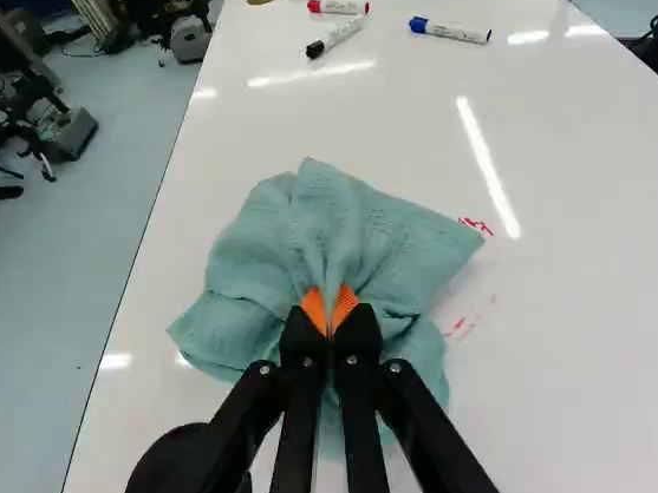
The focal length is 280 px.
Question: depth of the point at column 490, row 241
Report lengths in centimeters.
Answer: 23.3

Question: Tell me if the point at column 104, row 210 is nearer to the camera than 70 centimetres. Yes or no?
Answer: No

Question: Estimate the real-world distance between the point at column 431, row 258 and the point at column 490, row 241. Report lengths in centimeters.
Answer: 6.4

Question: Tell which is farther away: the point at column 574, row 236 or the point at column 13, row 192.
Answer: point at column 13, row 192

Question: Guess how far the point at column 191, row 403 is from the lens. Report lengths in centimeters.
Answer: 19.0

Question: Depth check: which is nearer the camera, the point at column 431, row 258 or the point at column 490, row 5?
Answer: point at column 431, row 258

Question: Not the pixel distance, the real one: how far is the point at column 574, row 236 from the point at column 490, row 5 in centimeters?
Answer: 43.6

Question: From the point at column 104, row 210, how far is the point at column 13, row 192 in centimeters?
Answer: 75.6

